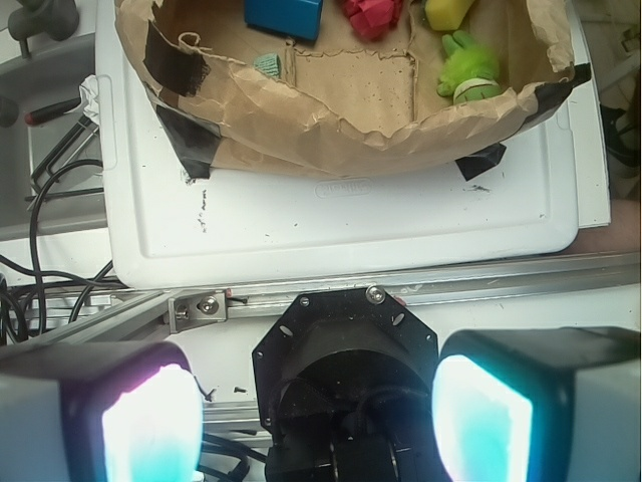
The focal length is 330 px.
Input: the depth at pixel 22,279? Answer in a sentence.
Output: The depth is 0.333 m.
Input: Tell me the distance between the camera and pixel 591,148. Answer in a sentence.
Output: The depth is 0.279 m.
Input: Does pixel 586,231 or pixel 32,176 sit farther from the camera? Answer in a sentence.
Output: Pixel 32,176 lies farther out.
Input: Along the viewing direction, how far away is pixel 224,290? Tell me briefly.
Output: Looks like 0.299 m.
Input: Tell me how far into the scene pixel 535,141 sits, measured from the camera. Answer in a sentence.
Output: I'd estimate 0.279 m.
